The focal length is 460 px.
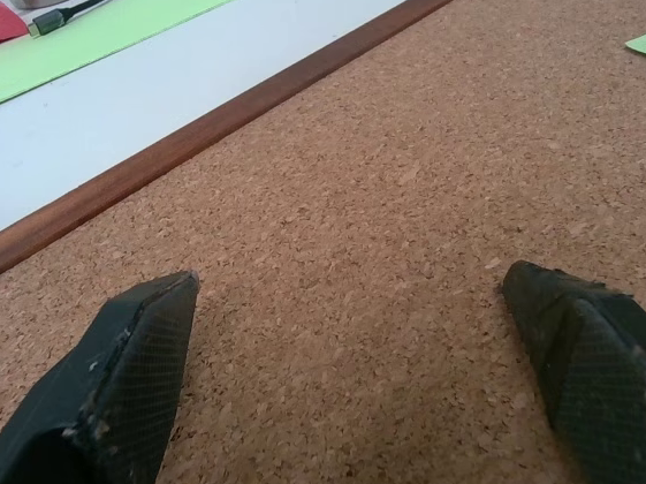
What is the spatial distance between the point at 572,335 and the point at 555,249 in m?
0.046

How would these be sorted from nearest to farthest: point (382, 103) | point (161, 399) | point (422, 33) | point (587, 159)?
point (161, 399), point (587, 159), point (382, 103), point (422, 33)

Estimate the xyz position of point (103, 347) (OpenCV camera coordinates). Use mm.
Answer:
(-33, 16, 67)

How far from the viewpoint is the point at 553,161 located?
0.137m

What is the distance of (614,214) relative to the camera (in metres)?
0.120

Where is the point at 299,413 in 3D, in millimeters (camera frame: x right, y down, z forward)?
(-5, 36, 96)

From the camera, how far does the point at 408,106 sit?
16.9cm

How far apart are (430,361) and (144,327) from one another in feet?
0.195

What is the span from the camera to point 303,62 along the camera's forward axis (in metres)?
0.201

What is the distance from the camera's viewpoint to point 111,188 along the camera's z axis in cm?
16.0

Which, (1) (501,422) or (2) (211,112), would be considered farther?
(2) (211,112)

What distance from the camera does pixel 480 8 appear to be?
21.8cm

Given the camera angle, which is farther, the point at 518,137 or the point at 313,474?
the point at 518,137

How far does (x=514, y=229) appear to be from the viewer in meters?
0.121

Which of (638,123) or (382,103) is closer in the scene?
(638,123)

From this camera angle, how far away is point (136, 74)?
0.249 metres

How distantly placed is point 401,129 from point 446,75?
4.0cm

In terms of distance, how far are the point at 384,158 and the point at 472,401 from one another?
0.083 m

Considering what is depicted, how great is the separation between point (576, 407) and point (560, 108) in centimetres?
11.4

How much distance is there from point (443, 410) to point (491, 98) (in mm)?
117

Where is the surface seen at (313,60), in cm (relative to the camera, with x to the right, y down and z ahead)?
(-0.4, -7.9, 20.0)

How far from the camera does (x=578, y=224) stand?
11.9 cm

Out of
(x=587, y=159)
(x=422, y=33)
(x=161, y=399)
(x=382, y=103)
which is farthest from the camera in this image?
(x=422, y=33)
